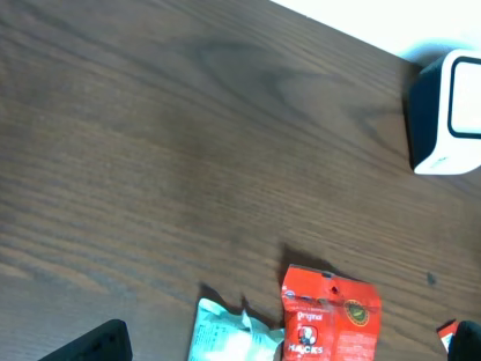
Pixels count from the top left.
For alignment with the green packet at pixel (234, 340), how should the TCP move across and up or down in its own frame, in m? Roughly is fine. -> Move the gripper 0.04m left and 0.17m down.
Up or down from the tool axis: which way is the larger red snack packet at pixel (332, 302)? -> The gripper should go down.
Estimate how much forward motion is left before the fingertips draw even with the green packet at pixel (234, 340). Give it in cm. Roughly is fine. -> Roughly 17cm.
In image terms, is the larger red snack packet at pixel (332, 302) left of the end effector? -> No.
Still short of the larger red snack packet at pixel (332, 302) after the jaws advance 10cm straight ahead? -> Yes.
